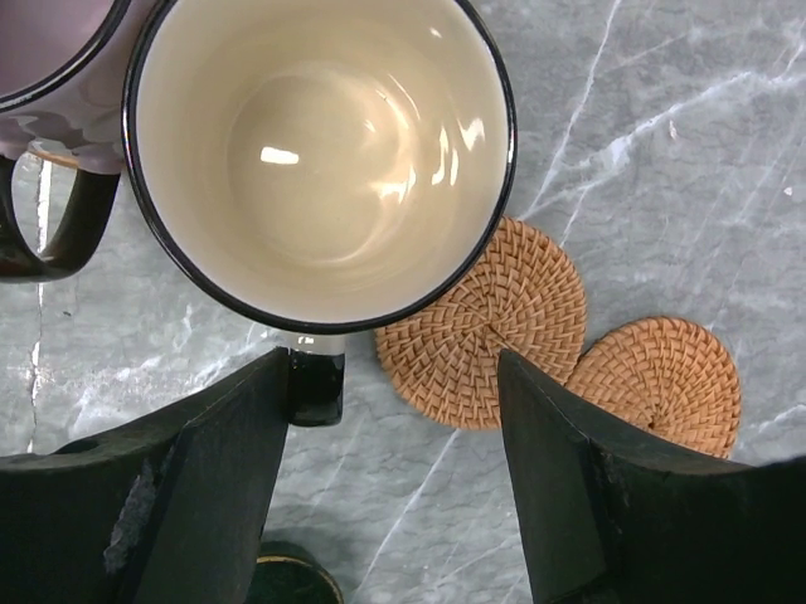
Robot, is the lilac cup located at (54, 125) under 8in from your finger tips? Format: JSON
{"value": true}
